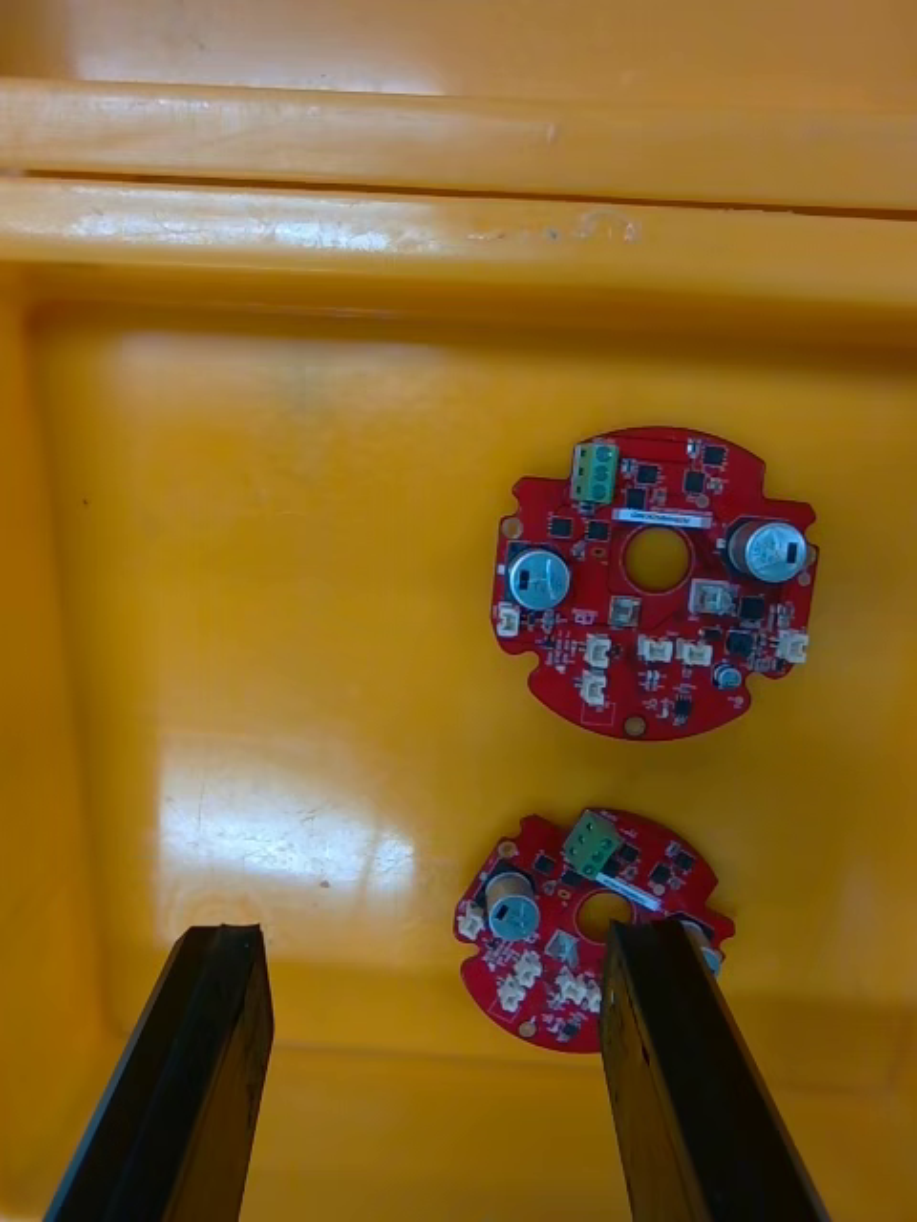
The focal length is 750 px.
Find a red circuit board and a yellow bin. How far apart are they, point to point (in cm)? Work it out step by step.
Red circuit board: pixel (768, 631), depth ~ 21.7 cm
Yellow bin: pixel (276, 363), depth ~ 21.3 cm
Offset across the image ~ 16.1 cm
Depth offset = 21.7 - 21.3 = 0.4 cm
Total distance = sqrt(offset across the image**2 + depth offset**2) = sqrt(16.1**2 + 0.4**2) = 16.1 cm
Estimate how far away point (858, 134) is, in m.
0.133
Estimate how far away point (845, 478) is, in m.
0.213
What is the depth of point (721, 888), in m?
0.256
